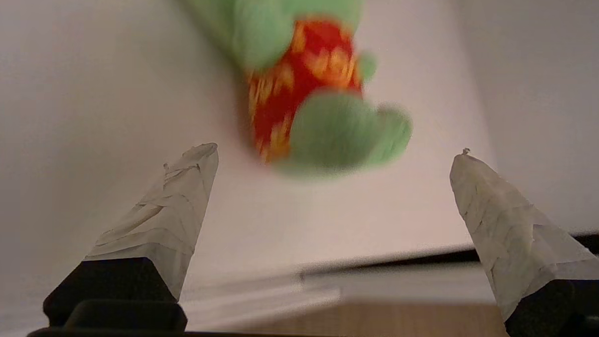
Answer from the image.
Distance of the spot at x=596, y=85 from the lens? The camera is 0.438 m from the spot at x=596, y=85.
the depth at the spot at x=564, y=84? I'd estimate 0.469 m.
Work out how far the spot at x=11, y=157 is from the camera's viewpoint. Estimated at 0.148 m.
